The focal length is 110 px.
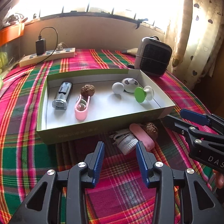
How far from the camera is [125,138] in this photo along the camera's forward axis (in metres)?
0.14

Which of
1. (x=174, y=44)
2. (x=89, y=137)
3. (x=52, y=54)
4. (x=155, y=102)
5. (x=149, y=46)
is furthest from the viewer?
(x=174, y=44)

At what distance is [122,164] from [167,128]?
120 millimetres

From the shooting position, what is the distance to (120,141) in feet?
0.45

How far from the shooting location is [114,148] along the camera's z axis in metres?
0.15

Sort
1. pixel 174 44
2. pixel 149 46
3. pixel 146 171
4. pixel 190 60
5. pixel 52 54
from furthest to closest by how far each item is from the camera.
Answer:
1. pixel 190 60
2. pixel 174 44
3. pixel 52 54
4. pixel 149 46
5. pixel 146 171

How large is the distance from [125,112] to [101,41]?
0.52 m

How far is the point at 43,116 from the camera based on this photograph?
0.14m

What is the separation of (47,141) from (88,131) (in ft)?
0.20

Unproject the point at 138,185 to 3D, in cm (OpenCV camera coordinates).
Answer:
(3.3, 9.6, 11.2)

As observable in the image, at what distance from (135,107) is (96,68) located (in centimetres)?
18.7

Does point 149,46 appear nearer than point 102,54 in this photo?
Yes

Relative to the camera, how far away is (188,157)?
14.8 cm

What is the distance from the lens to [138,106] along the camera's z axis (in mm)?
216

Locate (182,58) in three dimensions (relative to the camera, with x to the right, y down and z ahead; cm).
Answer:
(36.7, -29.6, 42.4)

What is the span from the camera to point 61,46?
0.35 m

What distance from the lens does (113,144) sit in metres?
0.15

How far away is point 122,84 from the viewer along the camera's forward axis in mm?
223

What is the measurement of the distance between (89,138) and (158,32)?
0.77 metres

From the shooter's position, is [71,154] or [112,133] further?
[112,133]

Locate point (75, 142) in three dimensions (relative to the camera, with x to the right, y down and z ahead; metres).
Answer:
(-0.052, 0.043, 0.143)

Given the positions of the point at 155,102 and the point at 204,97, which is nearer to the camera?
the point at 155,102

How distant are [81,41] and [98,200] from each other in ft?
2.12
